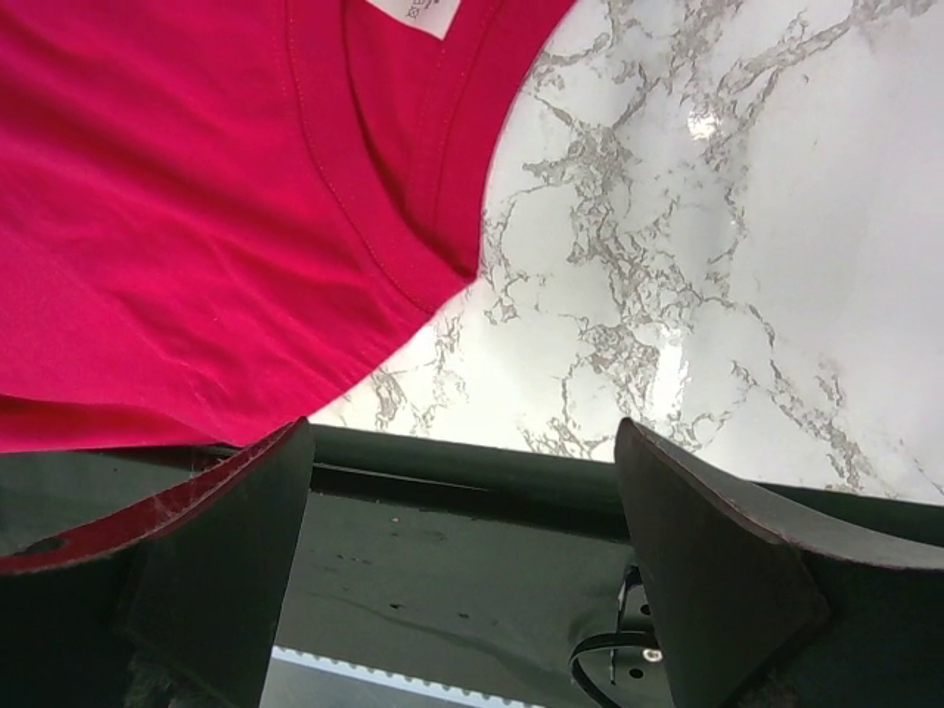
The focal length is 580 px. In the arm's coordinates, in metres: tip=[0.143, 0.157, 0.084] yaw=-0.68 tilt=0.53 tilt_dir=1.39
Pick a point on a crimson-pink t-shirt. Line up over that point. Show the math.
Crimson-pink t-shirt: at (244, 180)
Going straight down, the gripper lands at: (517, 332)
Error right in the picture ≈ -0.104 m
Error up in the picture ≈ 0.052 m
Picture right, in the arm's axes = (cos(yaw), sin(yaw)) = (cos(-0.68), sin(-0.68)) = (0.778, -0.629)
Picture up, in the arm's axes = (-sin(yaw), cos(yaw)) = (0.629, 0.778)
Move = error right × picture right + error up × picture up = -0.104 × (0.778, -0.629) + 0.052 × (0.629, 0.778) = (-0.048, 0.106) m
New position = tip + move = (0.143, 0.157) + (-0.048, 0.106) = (0.095, 0.263) m
Length of the move = √((-0.048)² + 0.106²) = 0.116 m
Lined up before the move (within 0.02 m)? 0.116 ≥ 0.02, so no
